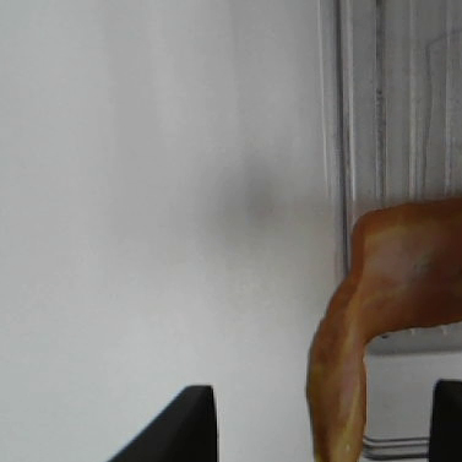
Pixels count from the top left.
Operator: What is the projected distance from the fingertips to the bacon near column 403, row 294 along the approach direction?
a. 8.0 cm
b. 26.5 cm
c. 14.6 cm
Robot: a
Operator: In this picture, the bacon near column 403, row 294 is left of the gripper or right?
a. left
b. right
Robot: b
